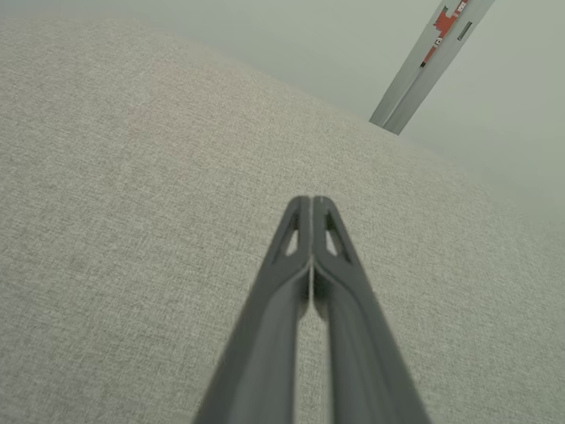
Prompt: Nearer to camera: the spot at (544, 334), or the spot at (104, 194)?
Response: The spot at (104, 194).

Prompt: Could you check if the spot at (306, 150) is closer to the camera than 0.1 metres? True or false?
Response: False.

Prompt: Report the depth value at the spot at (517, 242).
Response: About 0.364 metres.

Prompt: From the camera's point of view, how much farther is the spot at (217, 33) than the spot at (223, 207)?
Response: About 0.455 metres.

